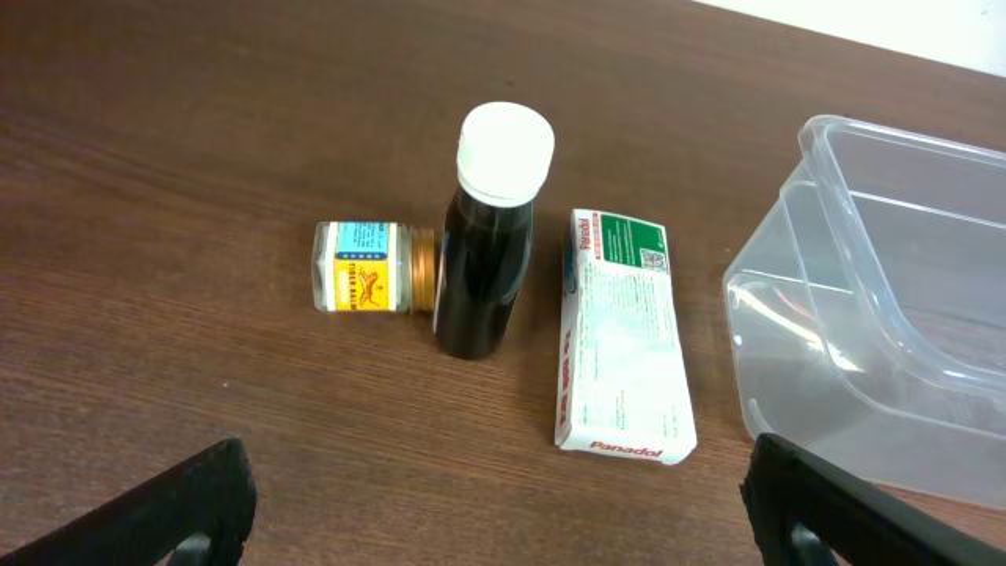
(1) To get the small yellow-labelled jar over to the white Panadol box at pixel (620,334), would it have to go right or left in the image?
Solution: Right.
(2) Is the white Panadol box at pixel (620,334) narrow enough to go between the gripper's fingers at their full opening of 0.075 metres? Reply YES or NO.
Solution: YES.
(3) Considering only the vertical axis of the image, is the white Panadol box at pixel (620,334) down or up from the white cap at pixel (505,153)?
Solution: Down.
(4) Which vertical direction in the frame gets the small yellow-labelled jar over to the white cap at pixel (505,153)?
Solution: Up.
